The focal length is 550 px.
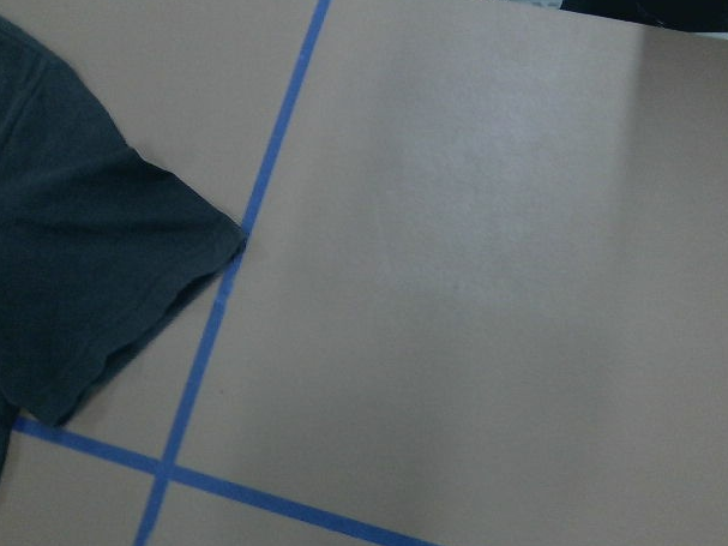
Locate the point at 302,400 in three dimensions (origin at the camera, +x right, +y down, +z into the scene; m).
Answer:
(-0.041, 0.084, 0.368)

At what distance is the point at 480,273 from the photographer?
1.259 ft

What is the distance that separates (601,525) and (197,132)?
1.274 feet

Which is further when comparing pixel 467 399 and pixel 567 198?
pixel 567 198

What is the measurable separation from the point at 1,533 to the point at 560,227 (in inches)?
16.73

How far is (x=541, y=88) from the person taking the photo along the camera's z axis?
41.8 cm

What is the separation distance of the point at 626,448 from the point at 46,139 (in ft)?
1.54

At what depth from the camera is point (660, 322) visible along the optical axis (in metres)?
0.37

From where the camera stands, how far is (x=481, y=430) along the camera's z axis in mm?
357

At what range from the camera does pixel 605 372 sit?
0.36 m

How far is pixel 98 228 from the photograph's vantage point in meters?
0.41

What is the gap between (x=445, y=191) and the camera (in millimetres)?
401

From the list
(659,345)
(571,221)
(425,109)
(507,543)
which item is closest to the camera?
(507,543)

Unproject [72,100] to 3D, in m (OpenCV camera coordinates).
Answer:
(-0.230, -0.136, 0.434)

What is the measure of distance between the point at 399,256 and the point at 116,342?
206 mm

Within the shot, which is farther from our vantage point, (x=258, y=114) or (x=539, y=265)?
(x=258, y=114)

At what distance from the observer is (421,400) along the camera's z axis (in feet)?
1.19

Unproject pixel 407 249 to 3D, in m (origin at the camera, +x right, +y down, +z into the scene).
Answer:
(0.030, -0.017, 0.391)

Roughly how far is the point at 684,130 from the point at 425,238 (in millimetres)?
205

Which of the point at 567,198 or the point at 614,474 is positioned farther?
the point at 567,198

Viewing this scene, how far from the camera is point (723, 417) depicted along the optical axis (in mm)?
351

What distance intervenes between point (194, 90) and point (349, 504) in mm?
327

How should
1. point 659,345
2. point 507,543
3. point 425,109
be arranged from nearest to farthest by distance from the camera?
point 507,543, point 659,345, point 425,109
